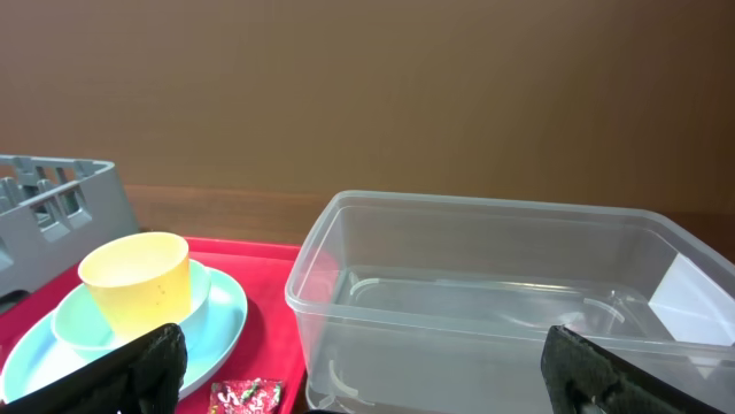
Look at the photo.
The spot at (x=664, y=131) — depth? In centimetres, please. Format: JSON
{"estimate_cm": 53.3}
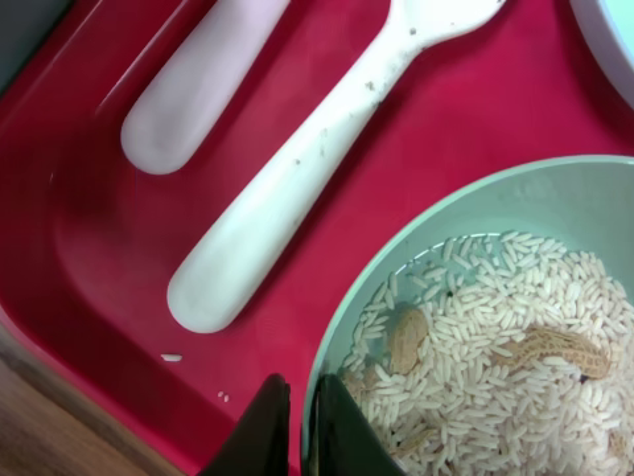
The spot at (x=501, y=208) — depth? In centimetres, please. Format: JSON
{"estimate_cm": 11.7}
